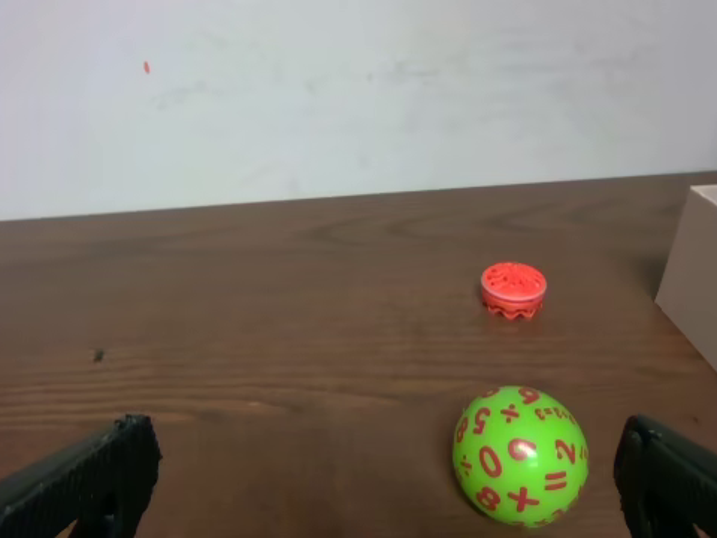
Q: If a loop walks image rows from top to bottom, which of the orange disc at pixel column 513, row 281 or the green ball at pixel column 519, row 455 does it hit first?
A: the orange disc
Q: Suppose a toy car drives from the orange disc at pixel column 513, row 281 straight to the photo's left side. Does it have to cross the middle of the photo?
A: yes
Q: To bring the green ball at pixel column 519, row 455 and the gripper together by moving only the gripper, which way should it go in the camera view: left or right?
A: right
